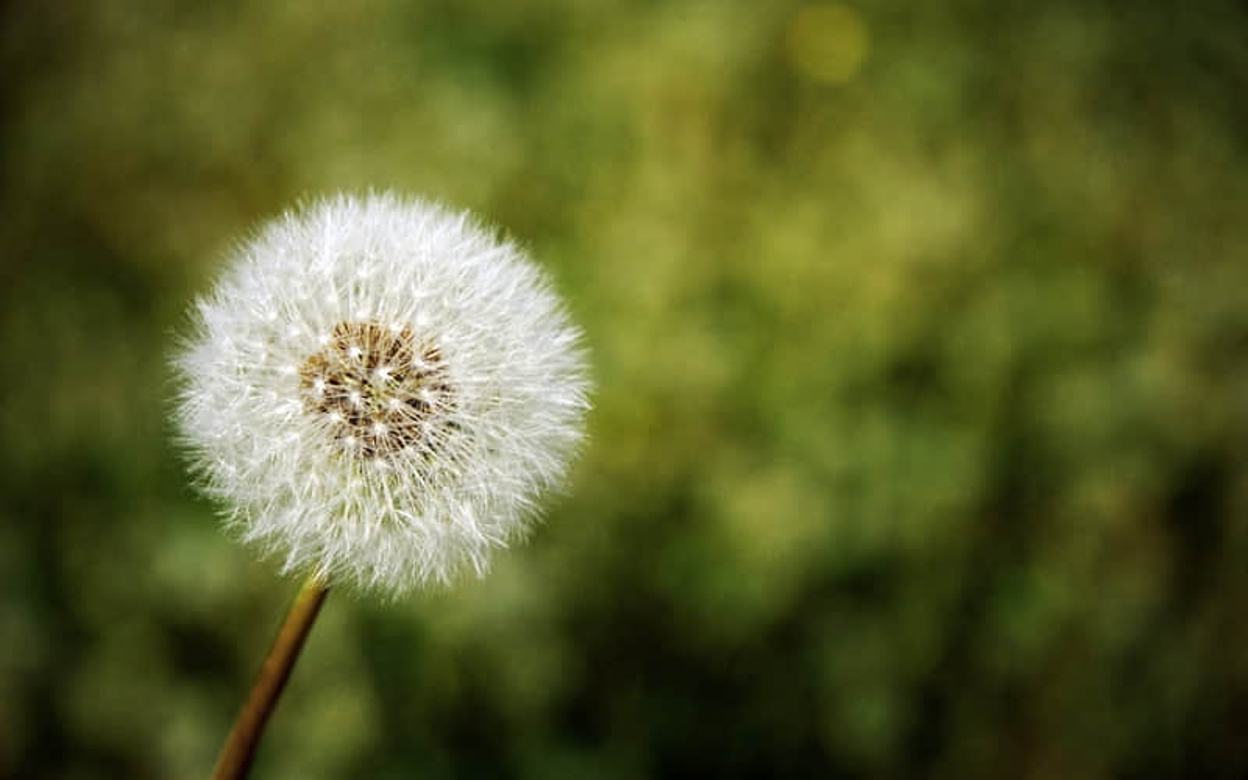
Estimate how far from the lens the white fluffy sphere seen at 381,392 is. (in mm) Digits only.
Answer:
150
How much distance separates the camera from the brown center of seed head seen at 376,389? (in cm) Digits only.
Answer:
15
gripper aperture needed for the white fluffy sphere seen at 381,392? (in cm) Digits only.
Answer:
4
